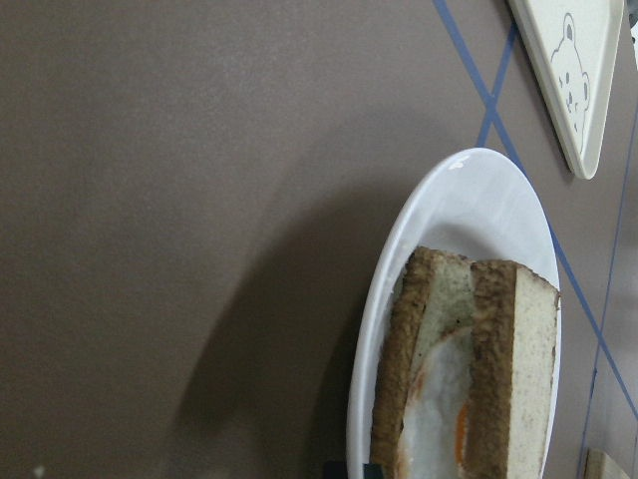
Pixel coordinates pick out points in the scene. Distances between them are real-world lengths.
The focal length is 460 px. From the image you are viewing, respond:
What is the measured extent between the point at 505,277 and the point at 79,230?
0.145 metres

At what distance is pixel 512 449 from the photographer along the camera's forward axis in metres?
0.170

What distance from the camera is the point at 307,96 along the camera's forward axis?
0.165m

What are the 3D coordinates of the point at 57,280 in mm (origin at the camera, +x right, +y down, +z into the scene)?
(-60, 9, 106)

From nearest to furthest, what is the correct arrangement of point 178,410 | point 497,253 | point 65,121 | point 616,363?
point 65,121 < point 178,410 < point 497,253 < point 616,363

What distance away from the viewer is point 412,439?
0.166 m

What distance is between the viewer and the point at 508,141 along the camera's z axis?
12.19 inches

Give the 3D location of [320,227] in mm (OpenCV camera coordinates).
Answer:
(0, -6, 172)

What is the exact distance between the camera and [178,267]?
12.9 cm

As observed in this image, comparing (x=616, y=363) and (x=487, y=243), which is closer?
(x=487, y=243)

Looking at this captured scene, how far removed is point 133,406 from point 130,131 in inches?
2.80

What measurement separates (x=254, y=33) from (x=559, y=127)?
31.0cm

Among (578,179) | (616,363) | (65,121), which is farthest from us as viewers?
(616,363)

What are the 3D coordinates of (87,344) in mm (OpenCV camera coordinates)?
(-56, 25, 112)

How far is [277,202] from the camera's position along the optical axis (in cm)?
15.6

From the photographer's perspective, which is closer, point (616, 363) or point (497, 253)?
point (497, 253)

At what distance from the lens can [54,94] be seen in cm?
10.5

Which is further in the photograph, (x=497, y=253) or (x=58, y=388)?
(x=497, y=253)

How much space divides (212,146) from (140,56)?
0.030m

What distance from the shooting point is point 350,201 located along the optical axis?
0.185 meters

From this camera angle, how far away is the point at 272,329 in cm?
15.6

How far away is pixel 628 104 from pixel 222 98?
687 millimetres

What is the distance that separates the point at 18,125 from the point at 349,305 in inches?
4.99
